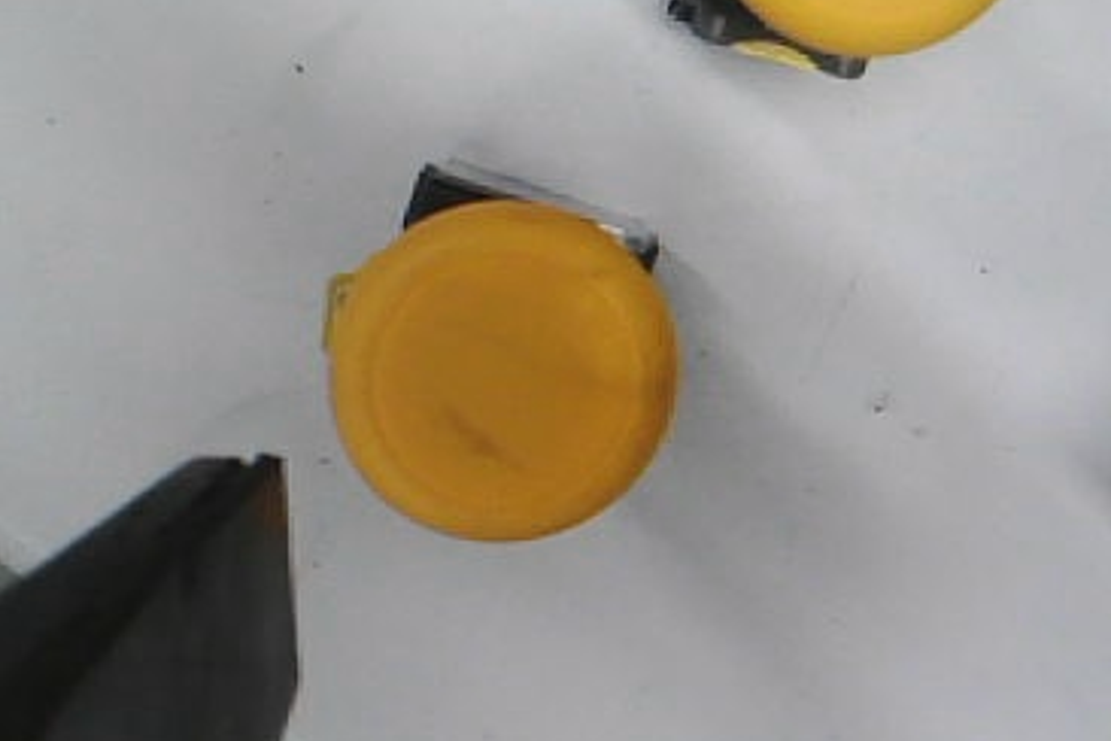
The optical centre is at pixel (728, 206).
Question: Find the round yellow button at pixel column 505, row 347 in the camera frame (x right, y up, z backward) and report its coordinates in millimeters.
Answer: -24, -15, -162

